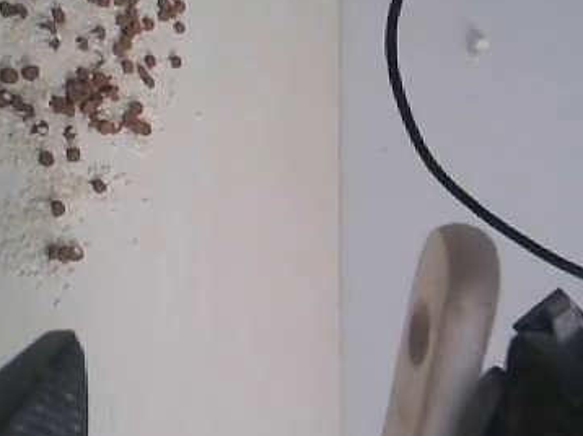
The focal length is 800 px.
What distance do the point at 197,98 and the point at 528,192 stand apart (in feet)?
0.96

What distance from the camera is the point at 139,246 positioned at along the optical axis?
1.462 feet

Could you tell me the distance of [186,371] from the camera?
0.48 metres

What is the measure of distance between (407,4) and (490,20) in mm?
82

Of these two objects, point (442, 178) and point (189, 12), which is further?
point (442, 178)

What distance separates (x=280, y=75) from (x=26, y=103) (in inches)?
11.26

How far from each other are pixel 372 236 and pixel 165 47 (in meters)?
0.29

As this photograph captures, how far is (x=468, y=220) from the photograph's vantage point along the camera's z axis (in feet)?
2.20

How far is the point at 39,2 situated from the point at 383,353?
415 mm

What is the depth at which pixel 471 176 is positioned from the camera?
2.215ft

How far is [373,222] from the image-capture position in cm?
70.5

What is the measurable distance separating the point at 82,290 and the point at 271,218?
0.22 meters

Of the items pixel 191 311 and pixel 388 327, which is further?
pixel 388 327

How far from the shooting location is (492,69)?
68.7cm

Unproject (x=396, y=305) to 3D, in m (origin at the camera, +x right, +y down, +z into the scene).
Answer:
(0.088, 0.073, 0.680)

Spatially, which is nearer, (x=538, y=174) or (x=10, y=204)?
(x=10, y=204)

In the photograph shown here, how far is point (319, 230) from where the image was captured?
677 mm

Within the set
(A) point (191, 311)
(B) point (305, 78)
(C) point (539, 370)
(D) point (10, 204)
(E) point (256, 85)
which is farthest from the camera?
(B) point (305, 78)

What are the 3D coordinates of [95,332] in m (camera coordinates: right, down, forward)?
(-0.098, 0.057, 0.408)

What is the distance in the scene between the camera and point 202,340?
1.637ft

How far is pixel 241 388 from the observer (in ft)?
1.77

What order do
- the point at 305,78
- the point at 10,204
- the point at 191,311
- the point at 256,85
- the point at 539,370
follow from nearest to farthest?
the point at 539,370 → the point at 10,204 → the point at 191,311 → the point at 256,85 → the point at 305,78

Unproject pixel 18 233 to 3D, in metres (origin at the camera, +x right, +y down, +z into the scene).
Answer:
(-0.123, 0.007, 0.364)
